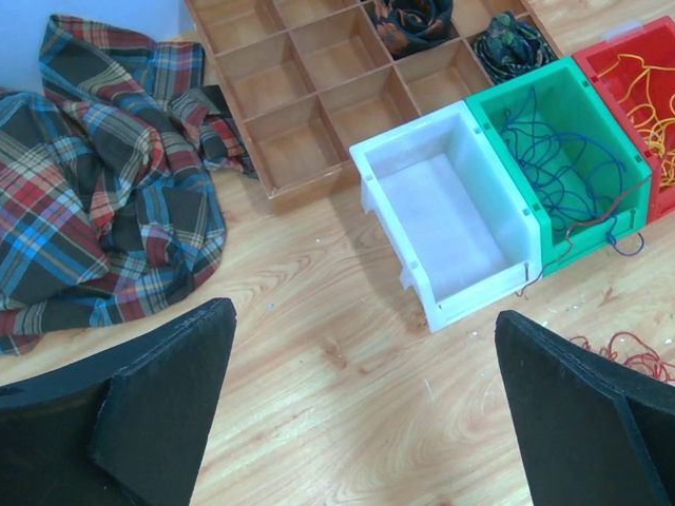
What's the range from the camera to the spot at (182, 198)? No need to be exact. 46 centimeters
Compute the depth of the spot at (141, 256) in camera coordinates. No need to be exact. 45 centimeters
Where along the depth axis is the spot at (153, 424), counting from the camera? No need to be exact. 10 centimeters
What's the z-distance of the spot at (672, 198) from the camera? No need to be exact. 43 centimeters
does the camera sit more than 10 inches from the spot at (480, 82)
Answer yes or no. yes
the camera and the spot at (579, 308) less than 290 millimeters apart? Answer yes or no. no
